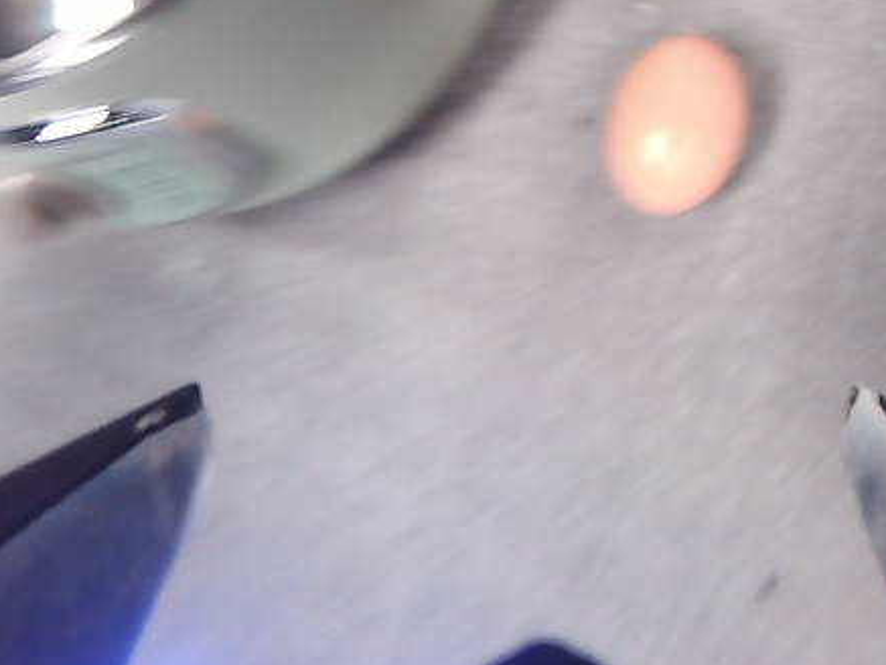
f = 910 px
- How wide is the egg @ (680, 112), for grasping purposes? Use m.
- Something like 0.046 m.
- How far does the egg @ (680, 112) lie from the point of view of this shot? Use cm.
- 28.9 cm, roughly.
